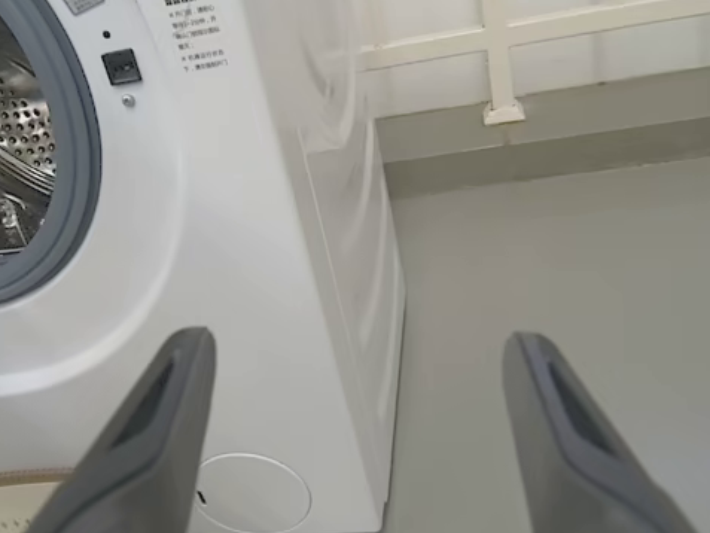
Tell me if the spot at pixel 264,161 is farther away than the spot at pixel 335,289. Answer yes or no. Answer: No.
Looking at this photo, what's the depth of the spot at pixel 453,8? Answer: In camera coordinates, the spot at pixel 453,8 has a depth of 120 cm.
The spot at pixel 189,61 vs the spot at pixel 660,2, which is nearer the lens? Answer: Between the spot at pixel 189,61 and the spot at pixel 660,2, the one that comes first in depth is the spot at pixel 189,61.
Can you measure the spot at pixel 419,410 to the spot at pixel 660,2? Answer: The estimated distance from the spot at pixel 660,2 to the spot at pixel 419,410 is 77 cm.
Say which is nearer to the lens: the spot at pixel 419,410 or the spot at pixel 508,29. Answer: Looking at the spot at pixel 419,410 and the spot at pixel 508,29, what sits nearer the lens is the spot at pixel 419,410.
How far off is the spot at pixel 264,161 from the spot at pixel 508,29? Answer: The spot at pixel 508,29 and the spot at pixel 264,161 sit about 84 cm from each other.
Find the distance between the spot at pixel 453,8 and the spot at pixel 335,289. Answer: In the real scene, the spot at pixel 453,8 and the spot at pixel 335,289 are separated by 81 cm, point to point.
